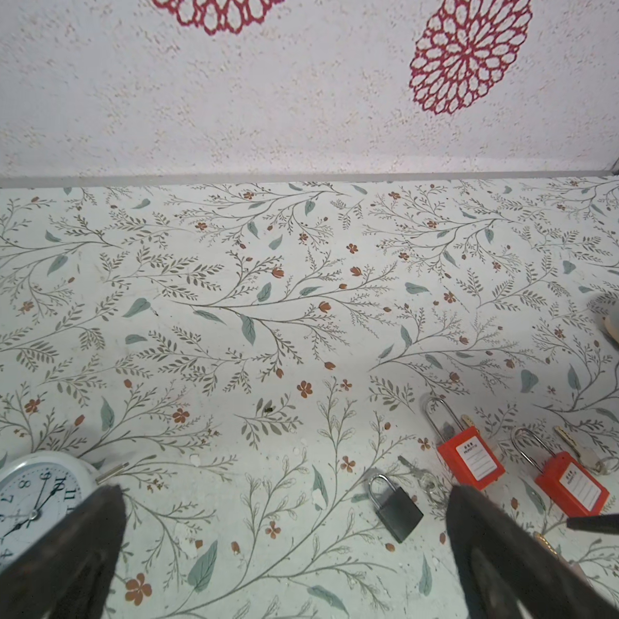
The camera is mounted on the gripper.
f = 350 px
If the gripper needs to retreat from the white alarm clock, does it go left or right from the camera's viewpoint?
a. right b. left
a
Suppose the image is cut down the middle and the two halves trade places. Would the white alarm clock then sit in the left-hand half?
a. yes b. no
b
